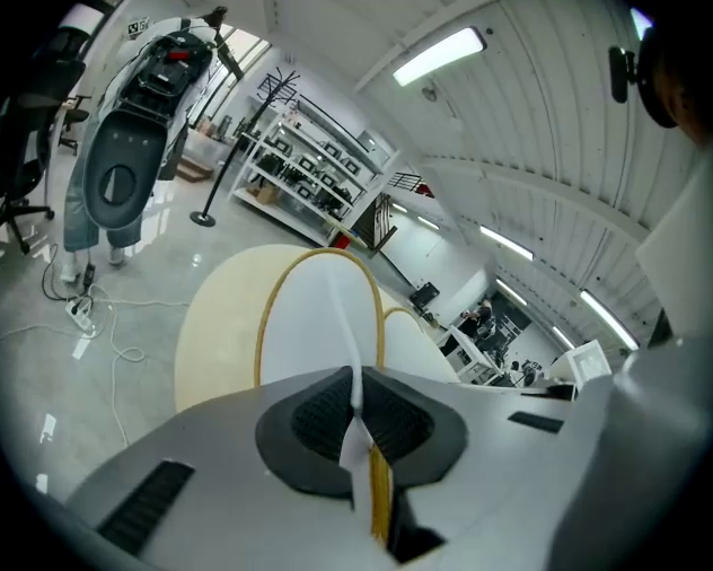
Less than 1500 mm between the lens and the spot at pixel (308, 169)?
no
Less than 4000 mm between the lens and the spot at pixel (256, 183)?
yes
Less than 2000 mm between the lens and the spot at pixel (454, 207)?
no
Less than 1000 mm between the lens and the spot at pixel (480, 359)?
no
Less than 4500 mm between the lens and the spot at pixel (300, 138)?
yes
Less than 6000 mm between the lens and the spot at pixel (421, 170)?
yes
